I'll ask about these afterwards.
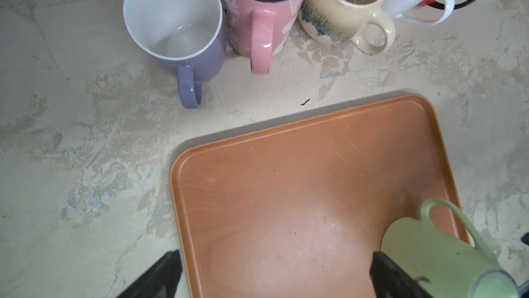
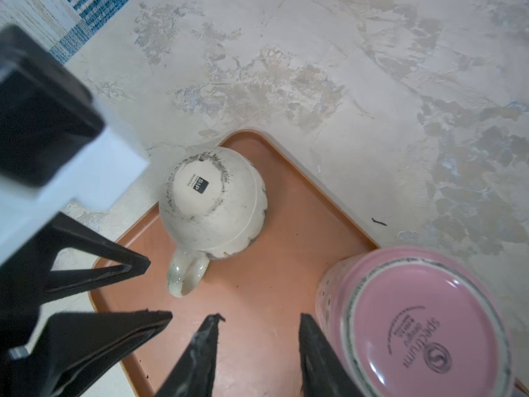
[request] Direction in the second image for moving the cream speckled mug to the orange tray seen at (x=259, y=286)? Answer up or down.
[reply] down
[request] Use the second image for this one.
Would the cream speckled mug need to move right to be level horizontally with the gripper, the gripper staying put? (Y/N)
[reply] Y
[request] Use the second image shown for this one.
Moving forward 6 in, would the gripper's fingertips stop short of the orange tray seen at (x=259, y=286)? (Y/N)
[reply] N
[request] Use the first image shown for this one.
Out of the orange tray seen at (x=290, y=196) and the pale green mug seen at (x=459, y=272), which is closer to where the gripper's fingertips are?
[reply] orange tray
